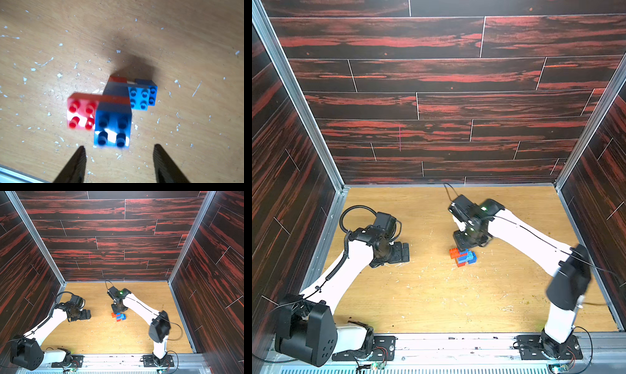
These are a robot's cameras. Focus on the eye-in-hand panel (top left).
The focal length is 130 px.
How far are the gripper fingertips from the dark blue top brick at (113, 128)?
0.018 m
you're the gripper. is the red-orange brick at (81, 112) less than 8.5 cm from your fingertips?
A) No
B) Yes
B
